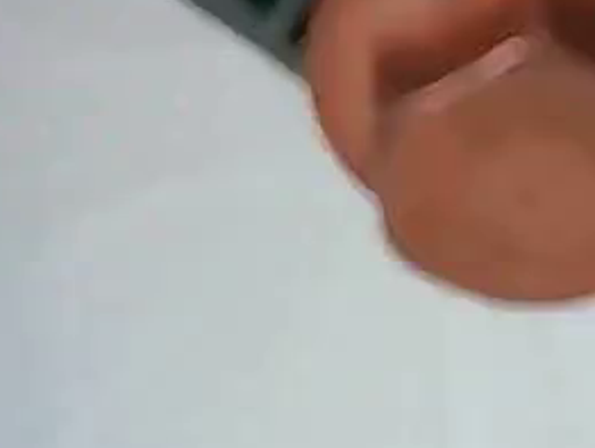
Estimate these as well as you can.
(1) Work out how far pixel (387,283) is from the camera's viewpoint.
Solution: That's 28.6 centimetres.
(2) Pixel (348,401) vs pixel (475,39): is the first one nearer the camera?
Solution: No
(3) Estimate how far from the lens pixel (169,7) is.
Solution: I'd estimate 29.0 centimetres.
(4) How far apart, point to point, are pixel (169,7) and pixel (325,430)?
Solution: Roughly 12.4 centimetres.
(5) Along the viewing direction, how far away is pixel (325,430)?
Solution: 28.4 centimetres or so.
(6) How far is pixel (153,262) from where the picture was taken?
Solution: The depth is 28.6 centimetres.
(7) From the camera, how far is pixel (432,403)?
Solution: Pixel (432,403) sits about 28.5 centimetres away.
